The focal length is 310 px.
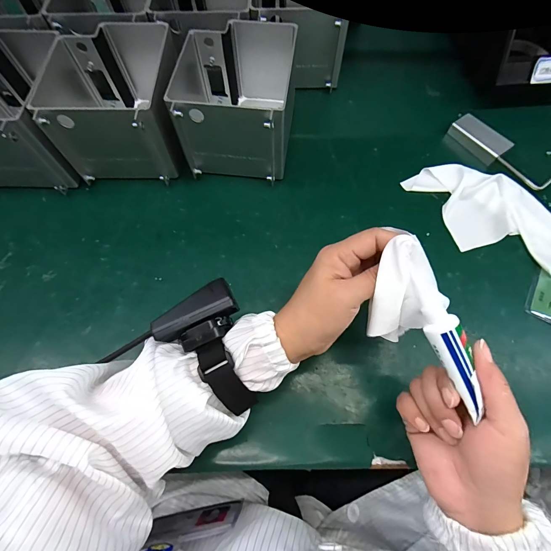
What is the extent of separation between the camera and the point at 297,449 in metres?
0.295

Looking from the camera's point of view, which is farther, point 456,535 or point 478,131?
point 478,131

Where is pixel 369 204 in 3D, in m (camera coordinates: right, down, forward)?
(0.120, -0.091, 0.399)

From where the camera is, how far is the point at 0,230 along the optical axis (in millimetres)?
389

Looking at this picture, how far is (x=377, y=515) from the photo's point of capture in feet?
1.321

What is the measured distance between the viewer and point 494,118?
1.466 ft

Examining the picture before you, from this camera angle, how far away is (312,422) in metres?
0.301

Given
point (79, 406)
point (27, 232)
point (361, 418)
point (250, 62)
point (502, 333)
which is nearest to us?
point (79, 406)

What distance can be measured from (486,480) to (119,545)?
0.243 m

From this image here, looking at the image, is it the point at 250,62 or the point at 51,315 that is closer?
the point at 51,315

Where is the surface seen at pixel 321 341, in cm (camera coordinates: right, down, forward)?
(3.6, 5.2, 24.2)

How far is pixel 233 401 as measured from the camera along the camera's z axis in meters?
0.257

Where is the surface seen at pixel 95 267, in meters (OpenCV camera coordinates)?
(-0.216, -0.010, 0.372)

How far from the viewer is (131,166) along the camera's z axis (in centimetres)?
40.1

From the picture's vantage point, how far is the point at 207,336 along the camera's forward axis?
250 millimetres

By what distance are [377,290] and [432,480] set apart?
15.0cm

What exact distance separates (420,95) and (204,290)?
17.82 inches

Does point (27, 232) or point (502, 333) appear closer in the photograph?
point (502, 333)

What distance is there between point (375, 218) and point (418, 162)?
0.363 ft

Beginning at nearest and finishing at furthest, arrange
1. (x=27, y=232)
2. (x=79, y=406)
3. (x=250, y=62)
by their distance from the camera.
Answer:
(x=79, y=406), (x=27, y=232), (x=250, y=62)

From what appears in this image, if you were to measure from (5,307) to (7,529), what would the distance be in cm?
25.8

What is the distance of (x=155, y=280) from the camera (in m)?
0.362

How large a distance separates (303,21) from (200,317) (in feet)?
1.322
